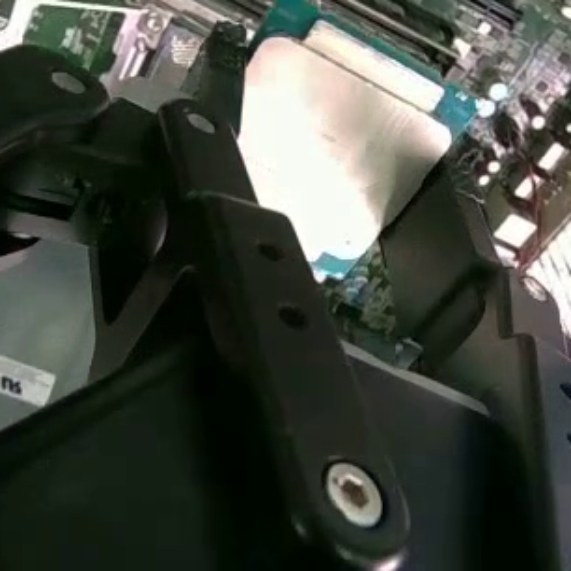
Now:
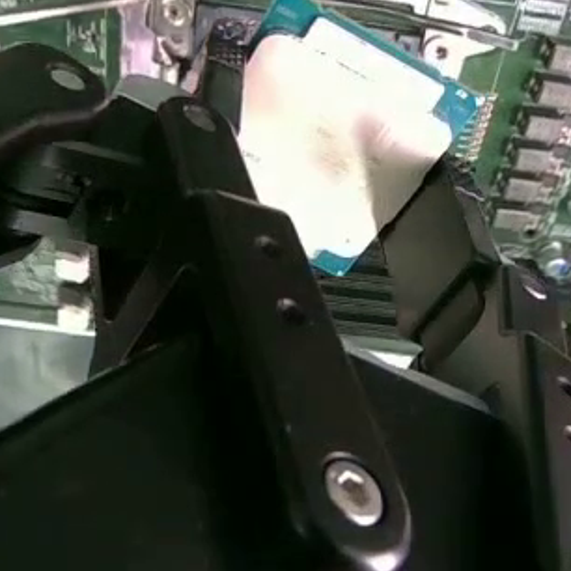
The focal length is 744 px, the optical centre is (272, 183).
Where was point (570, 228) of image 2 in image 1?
hidden
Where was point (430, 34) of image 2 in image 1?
hidden
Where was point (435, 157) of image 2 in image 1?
moved
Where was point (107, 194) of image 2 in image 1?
on the gripper
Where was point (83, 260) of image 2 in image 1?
hidden
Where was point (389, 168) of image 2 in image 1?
moved
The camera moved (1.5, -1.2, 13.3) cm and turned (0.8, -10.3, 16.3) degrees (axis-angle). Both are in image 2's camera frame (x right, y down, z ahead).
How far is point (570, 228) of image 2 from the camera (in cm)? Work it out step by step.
Match in image 1: hidden, so can't triangulate
Depth by eye ≈ 22.9 cm
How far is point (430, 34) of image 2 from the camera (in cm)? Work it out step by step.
Match in image 1: hidden, so can't triangulate
Depth by eye ≈ 19.3 cm
